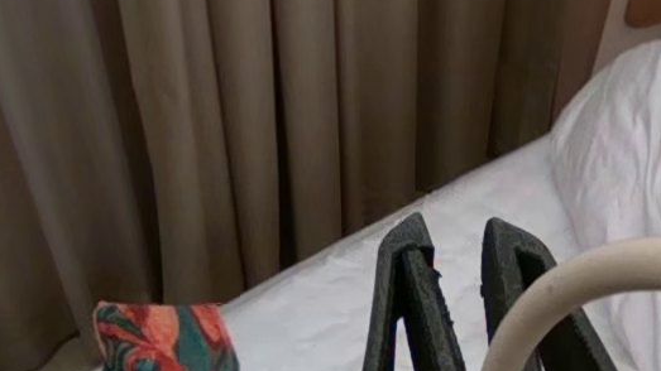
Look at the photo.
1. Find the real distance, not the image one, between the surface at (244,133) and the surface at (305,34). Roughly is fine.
Around 24 cm.
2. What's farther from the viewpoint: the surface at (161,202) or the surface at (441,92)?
The surface at (441,92).
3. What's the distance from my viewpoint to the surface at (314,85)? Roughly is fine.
Around 178 cm.
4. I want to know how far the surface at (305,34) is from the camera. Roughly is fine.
Around 173 cm.
